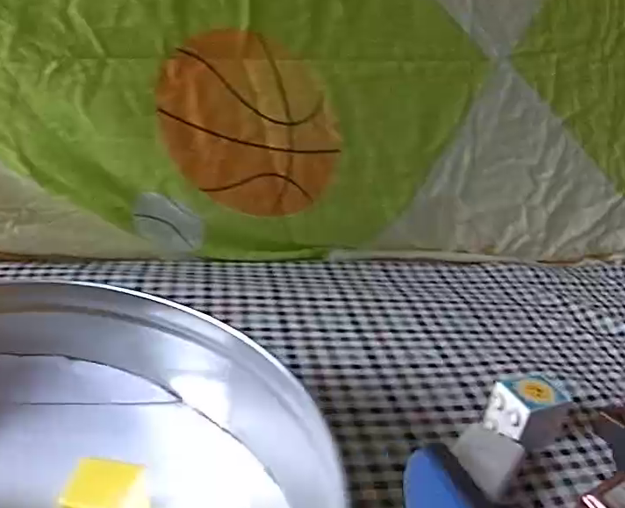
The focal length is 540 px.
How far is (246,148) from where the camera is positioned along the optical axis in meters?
0.437

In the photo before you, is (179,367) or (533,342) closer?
(179,367)

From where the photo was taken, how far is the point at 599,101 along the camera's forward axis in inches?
20.55

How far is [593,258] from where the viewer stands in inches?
23.09

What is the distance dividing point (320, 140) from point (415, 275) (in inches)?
6.24

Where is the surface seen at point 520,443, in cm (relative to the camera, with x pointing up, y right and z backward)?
(-10.1, 12.2, -27.3)

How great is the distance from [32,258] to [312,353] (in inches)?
10.82

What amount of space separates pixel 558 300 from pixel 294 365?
0.969 feet

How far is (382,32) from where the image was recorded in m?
0.434

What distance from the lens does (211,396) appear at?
0.256 m

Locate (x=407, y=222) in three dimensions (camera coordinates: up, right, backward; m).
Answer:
(0.031, 0.093, -0.514)

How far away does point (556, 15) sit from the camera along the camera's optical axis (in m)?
0.475

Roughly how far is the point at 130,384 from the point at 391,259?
320 millimetres

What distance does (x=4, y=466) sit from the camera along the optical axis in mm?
207

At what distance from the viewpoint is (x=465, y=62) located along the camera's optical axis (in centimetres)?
46.6

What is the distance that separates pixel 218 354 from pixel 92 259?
0.276 metres

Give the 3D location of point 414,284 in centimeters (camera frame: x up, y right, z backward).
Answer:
(-2.7, 9.5, -49.2)

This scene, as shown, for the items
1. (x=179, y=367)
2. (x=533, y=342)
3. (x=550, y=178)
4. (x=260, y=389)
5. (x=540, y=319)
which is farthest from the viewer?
(x=550, y=178)

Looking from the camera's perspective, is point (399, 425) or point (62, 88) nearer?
point (399, 425)

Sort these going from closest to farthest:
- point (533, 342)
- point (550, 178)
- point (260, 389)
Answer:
point (260, 389)
point (533, 342)
point (550, 178)

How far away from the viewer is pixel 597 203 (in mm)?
565

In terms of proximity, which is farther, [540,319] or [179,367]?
[540,319]

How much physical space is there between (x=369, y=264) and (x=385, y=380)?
19.9 centimetres
